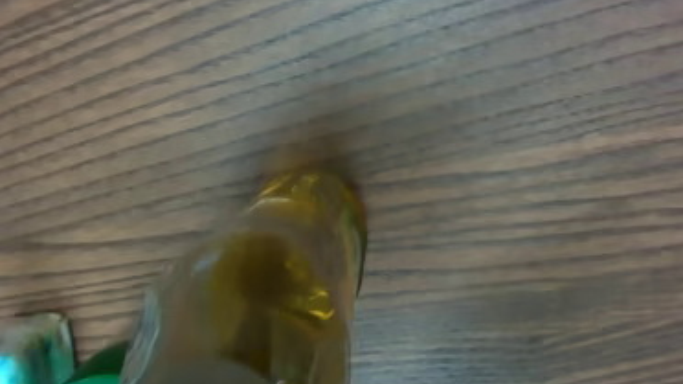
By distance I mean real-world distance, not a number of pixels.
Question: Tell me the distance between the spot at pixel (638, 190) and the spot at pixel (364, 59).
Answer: 110 mm

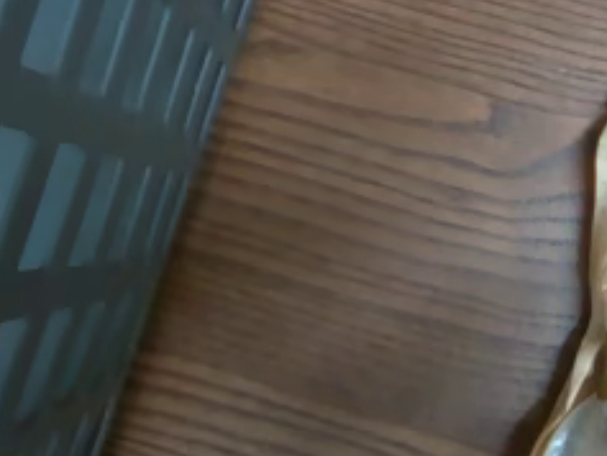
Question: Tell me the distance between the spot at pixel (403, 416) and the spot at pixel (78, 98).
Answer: 166 mm

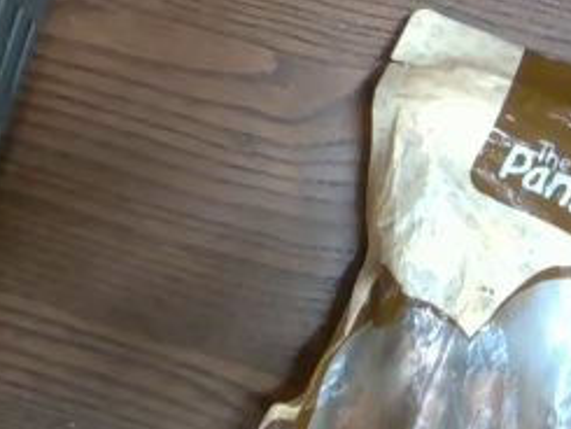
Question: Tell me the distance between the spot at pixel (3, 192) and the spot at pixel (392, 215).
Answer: 153 mm

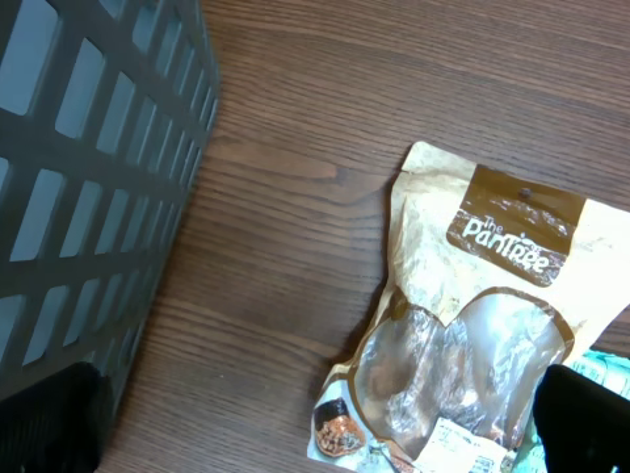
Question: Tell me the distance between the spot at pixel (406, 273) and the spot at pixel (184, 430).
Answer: 192 mm

